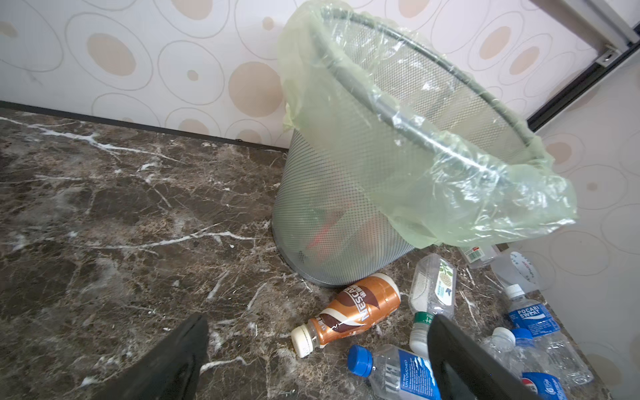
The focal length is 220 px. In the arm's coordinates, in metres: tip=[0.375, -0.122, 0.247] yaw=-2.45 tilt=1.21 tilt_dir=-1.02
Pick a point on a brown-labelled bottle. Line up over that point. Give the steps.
Brown-labelled bottle: pixel (365, 303)
Spot straight below the gripper: (243, 382)
Offset right in the picture ~ 0.142 m
Offset up in the picture ~ 0.080 m
Picture right, in the arm's axes = (cos(yaw), sin(yaw)) = (cos(-2.45), sin(-2.45)) = (-0.770, -0.638)
Picture up, in the arm's axes = (-sin(yaw), cos(yaw)) = (0.638, -0.770)
Move = offset right * picture right + offset up * picture up = 0.142 * (-0.770, -0.638) + 0.080 * (0.638, -0.770) = (-0.058, -0.152) m
New position = tip + move = (0.375, -0.122) + (-0.058, -0.152) = (0.317, -0.274) m
Length of the move = sqrt((-0.058)**2 + (-0.152)**2) = 0.163 m
Already lined up (within 0.02 m)? 0.163 >= 0.02, so no
